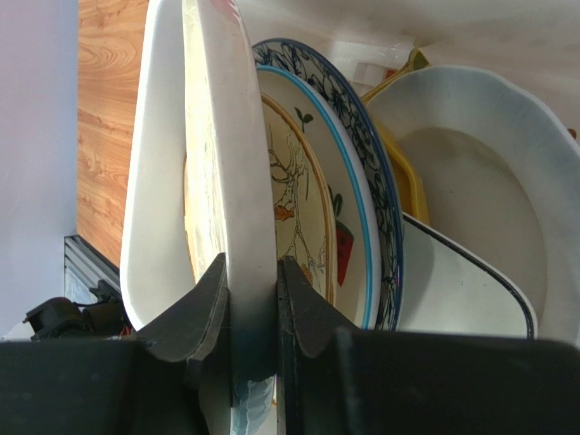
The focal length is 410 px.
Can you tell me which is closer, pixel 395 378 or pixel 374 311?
pixel 395 378

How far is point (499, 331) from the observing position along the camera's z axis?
16.7 centimetres

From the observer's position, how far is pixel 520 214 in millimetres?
198

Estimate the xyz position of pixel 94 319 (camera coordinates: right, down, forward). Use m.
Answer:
(-0.334, 0.175, 0.669)

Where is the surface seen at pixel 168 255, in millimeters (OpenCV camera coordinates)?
(-106, 33, 347)

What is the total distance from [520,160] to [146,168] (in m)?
0.244

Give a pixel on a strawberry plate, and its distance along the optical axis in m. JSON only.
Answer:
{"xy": [352, 215], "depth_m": 0.194}

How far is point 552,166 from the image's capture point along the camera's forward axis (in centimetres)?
17.1

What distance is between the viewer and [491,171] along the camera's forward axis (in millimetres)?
206

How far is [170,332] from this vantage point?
0.077m

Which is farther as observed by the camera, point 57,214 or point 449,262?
point 57,214

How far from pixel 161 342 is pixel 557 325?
0.171 m

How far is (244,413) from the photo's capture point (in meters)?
0.113

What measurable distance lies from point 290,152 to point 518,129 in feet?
0.322

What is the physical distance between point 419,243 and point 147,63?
8.50 inches

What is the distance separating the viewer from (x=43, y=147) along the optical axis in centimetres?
82.0

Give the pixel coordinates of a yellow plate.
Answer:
(412, 182)

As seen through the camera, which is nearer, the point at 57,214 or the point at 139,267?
the point at 139,267

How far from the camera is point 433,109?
0.739 feet

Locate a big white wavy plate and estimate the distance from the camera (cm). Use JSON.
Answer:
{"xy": [511, 196], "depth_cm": 20.0}
